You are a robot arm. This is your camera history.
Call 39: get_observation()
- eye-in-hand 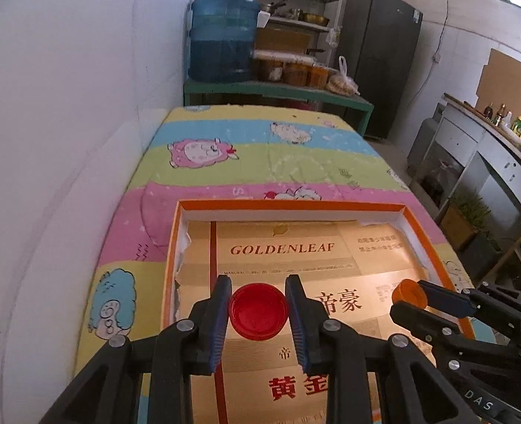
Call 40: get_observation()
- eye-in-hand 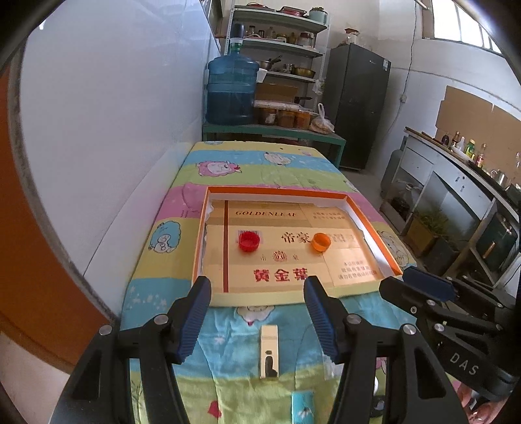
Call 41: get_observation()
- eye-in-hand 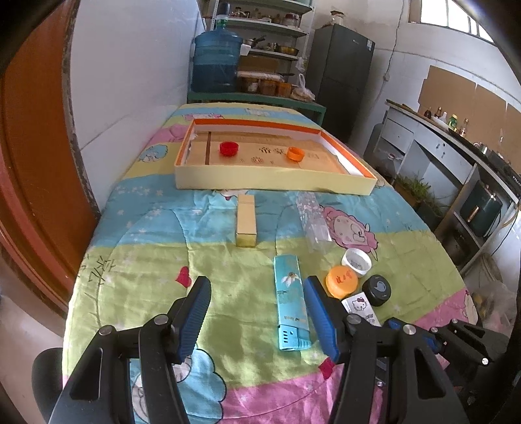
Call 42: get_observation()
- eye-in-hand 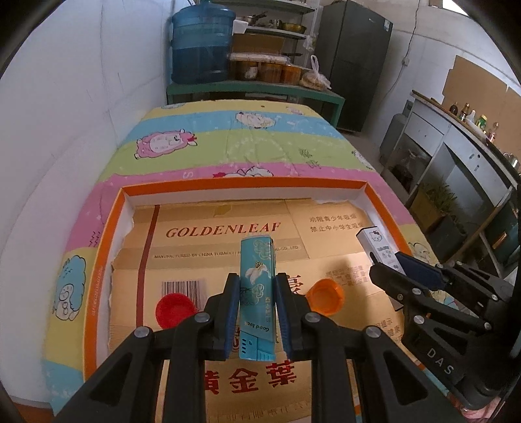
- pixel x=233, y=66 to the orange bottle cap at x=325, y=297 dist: 94.4 centimeters.
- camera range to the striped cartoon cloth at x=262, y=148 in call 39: 40.4 centimeters.
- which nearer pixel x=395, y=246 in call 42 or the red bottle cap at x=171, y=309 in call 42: The red bottle cap at x=171, y=309 in call 42.
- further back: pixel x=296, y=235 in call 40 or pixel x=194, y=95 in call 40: Pixel x=194, y=95 in call 40.
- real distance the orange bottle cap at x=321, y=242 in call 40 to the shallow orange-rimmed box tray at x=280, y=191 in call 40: 13.6 centimeters.
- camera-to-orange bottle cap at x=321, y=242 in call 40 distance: 31.6 centimeters.
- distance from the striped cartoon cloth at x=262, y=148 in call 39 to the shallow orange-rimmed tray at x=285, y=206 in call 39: 18.6 centimeters.
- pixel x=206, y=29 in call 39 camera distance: 63.8 centimeters.
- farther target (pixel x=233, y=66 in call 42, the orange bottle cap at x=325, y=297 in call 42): Pixel x=233, y=66 in call 42.
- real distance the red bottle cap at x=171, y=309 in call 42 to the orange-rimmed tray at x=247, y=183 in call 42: 14.4 centimeters.
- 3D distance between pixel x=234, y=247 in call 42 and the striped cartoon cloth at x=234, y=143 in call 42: 21.2 centimeters.
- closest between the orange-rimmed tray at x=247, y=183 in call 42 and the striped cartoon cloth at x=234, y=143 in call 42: The orange-rimmed tray.
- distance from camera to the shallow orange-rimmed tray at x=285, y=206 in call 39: 25.5 centimeters.
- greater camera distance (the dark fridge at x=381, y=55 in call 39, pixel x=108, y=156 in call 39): The dark fridge at x=381, y=55 in call 39.
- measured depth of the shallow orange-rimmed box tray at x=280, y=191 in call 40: 39.2 centimeters.
